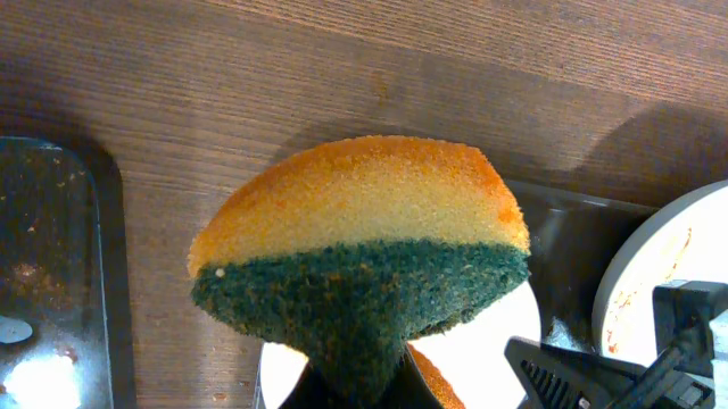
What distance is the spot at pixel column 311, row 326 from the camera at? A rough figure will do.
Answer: 0.07 m.
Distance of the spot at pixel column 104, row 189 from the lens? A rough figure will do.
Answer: 0.21 m.
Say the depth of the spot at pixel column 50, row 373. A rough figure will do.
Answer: 0.22 m.
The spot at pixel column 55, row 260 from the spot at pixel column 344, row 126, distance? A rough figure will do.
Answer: 0.18 m.
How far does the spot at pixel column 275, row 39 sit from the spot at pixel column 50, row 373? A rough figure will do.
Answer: 0.24 m.
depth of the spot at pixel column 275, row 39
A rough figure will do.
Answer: 0.21 m.
